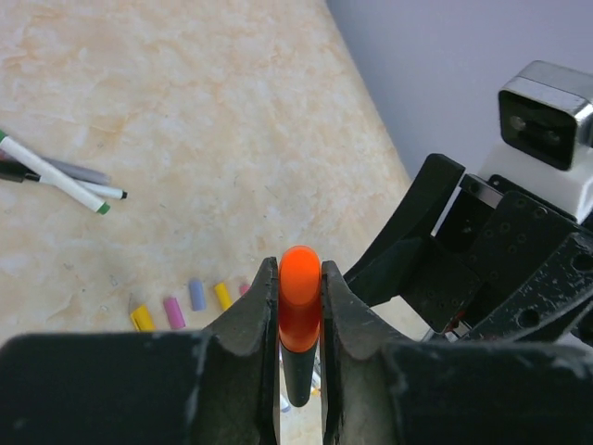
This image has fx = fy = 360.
What's the distance between the spot at pixel column 485, row 89 and the spot at pixel column 224, row 256? (in inches) No need to be exact.
I'd say 23 in.
Report the point-to-point distance between the spot at pixel column 371, row 45 and the spot at pixel column 233, row 279. (in inches) No need to be exact.
Somewhere around 24 in.
Which has the larger distance to the camera, the spot at pixel column 485, row 89 or the spot at pixel column 224, row 256?
the spot at pixel column 485, row 89
